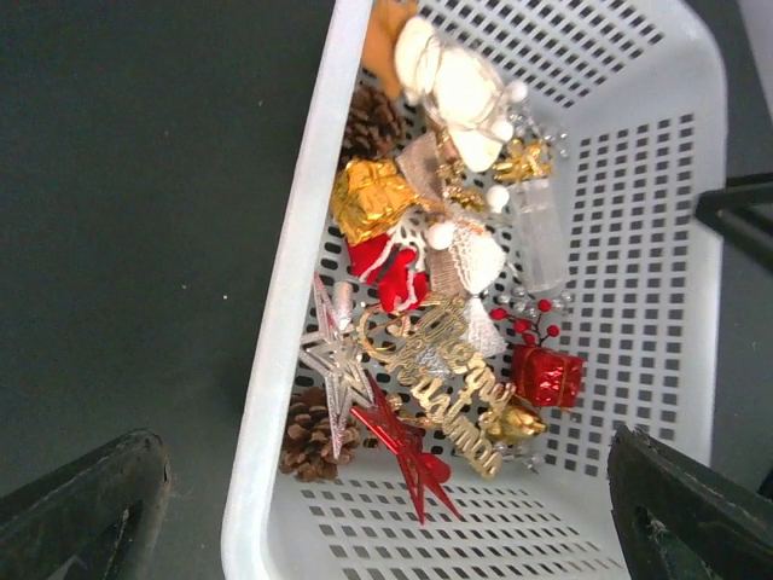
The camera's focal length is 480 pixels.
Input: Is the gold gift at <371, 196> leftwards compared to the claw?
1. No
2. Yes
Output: 2.
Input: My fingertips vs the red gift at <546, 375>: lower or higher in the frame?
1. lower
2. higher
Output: 1.
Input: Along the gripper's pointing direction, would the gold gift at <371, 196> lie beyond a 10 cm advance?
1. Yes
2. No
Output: 1.
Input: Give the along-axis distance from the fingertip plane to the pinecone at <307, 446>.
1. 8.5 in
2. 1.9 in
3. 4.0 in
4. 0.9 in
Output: 3.
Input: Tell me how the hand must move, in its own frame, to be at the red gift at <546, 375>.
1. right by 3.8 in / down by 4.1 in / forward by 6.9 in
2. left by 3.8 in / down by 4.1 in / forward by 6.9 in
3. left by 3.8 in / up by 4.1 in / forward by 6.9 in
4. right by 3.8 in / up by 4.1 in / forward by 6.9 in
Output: 1.
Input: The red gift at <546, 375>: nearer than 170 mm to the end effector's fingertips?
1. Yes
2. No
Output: 2.
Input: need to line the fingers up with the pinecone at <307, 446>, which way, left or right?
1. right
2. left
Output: 2.
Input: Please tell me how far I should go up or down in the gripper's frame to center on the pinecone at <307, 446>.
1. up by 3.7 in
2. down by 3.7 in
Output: 2.
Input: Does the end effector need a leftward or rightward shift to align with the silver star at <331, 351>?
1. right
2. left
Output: 2.
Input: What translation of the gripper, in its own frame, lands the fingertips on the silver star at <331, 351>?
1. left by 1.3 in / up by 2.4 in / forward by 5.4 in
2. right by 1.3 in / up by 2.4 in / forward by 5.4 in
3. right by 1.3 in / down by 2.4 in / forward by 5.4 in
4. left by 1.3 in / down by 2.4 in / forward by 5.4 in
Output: 4.
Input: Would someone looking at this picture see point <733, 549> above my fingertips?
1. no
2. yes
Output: 1.
